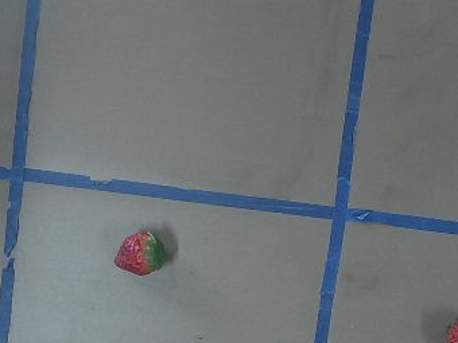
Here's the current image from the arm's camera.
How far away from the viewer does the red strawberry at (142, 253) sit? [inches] 17.6
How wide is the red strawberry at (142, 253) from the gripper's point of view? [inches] 1.2
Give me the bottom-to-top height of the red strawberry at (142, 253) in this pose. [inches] 1.1
